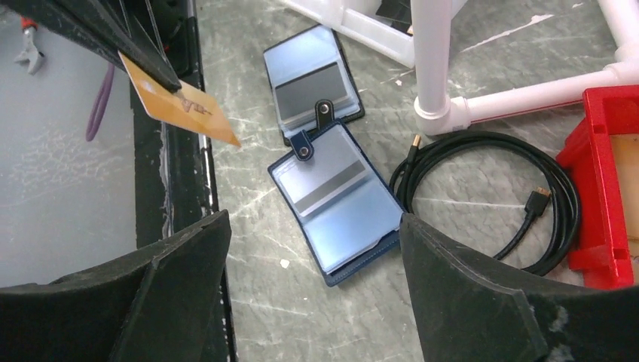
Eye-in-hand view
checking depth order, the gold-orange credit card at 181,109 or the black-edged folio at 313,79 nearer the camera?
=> The gold-orange credit card
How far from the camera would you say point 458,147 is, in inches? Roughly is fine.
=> Roughly 13 inches
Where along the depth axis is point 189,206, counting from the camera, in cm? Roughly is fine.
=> Roughly 42 centimetres
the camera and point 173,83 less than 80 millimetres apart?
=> No
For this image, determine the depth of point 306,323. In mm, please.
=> Roughly 333 millimetres
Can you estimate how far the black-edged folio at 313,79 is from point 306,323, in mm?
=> Roughly 279 millimetres
